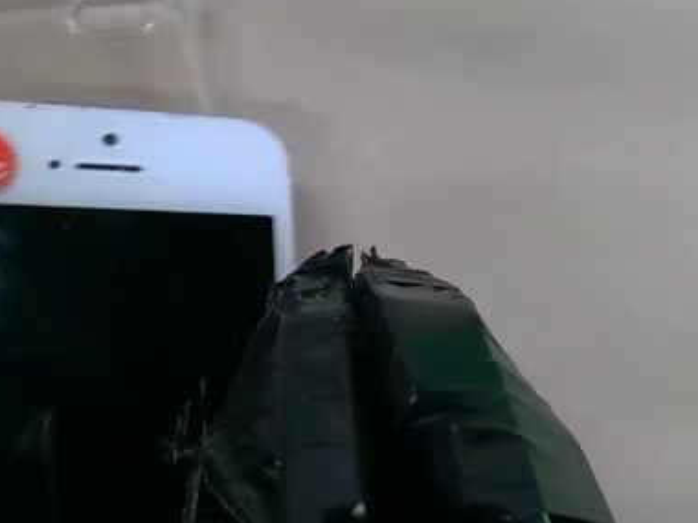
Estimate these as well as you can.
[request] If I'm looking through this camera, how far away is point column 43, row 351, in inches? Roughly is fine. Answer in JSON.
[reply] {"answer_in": 4}
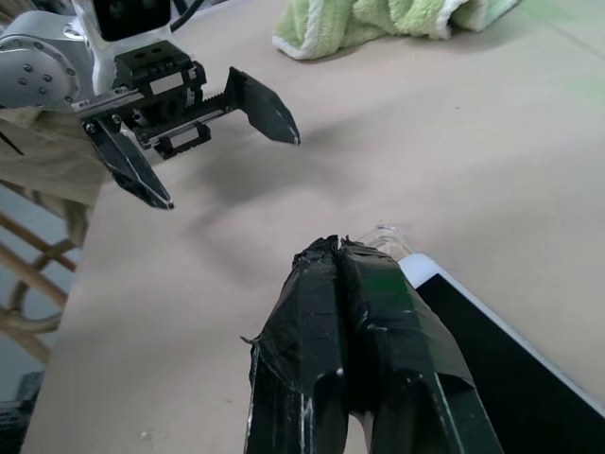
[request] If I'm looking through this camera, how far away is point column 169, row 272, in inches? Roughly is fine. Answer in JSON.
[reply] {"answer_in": 9}
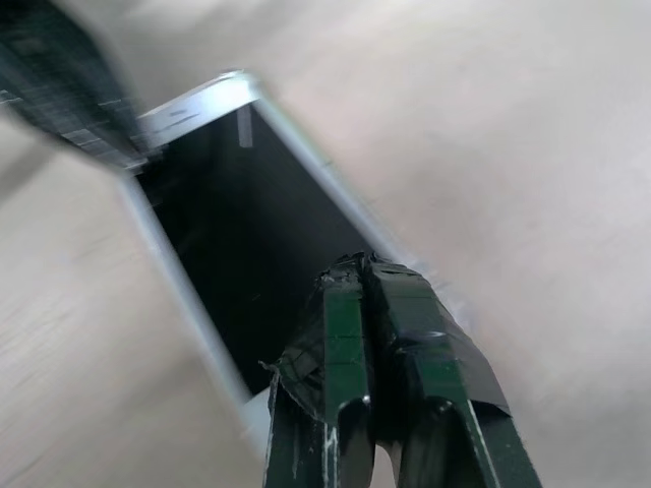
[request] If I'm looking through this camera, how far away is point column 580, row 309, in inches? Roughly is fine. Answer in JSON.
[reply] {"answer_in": 4}
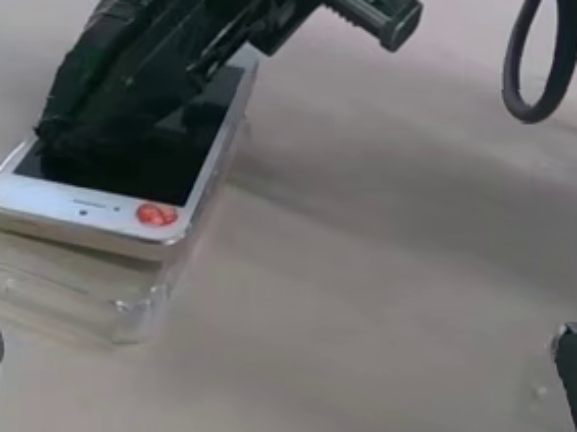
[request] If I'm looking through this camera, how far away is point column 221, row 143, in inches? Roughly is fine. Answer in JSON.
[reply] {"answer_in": 10}
